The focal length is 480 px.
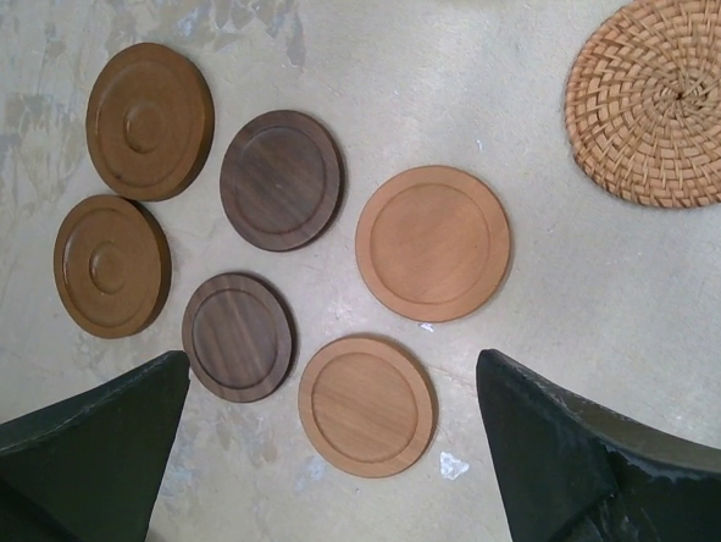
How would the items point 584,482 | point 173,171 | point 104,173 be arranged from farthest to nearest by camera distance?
point 104,173
point 173,171
point 584,482

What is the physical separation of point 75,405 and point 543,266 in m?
0.23

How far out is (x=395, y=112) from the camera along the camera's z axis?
0.28 meters

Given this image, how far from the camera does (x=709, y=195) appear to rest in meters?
0.23

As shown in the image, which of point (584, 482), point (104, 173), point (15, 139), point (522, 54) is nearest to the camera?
point (584, 482)

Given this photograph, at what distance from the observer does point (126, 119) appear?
0.34 meters

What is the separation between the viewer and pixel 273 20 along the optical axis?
30.7 cm

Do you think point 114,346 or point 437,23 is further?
point 114,346

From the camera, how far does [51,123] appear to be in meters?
0.38

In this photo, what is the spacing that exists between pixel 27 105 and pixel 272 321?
288 mm

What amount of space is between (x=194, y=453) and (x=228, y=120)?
24.1 centimetres

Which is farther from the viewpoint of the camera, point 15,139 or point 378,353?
point 15,139

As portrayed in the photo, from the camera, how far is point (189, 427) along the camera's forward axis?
1.140 ft

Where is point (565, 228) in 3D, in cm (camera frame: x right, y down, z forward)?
(10.9, -2.2, 25.3)

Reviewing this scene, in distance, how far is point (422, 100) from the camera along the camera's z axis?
0.28m

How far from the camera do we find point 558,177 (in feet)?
0.83

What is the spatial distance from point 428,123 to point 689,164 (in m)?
0.13

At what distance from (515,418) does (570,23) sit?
223 mm

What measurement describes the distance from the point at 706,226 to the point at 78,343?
43.7 centimetres

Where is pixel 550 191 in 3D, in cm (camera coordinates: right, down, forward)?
(10.2, -4.3, 25.4)

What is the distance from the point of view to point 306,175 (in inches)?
11.71

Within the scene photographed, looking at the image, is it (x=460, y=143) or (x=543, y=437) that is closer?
(x=543, y=437)

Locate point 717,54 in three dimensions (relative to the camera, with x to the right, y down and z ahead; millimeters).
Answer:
(168, -102, 224)
